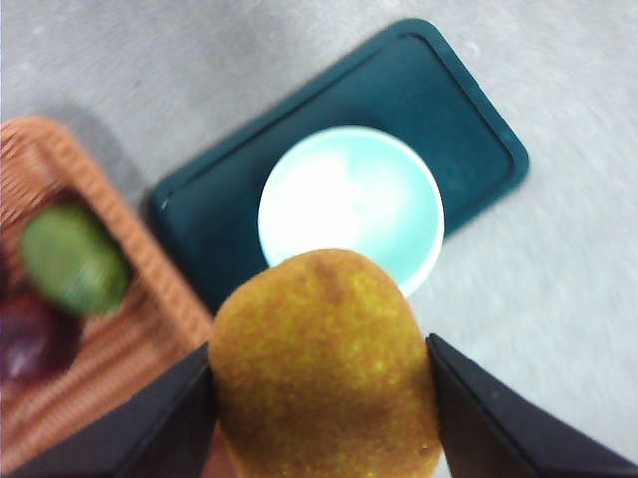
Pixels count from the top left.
(1) How wide do my fingers need to spread to hold the green fruit at (76, 266)?
a: 8 centimetres
b: 4 centimetres
c: 16 centimetres
Solution: a
(2) Not the pixel distance, the real one: how far is the green fruit at (76, 266) from the pale teal bowl at (351, 188)?
a: 28 centimetres
b: 19 centimetres
Solution: b
(3) Which would the camera see as farther away: the pale teal bowl at (351, 188) or the green fruit at (76, 266)?
a: the pale teal bowl
b: the green fruit
Solution: a
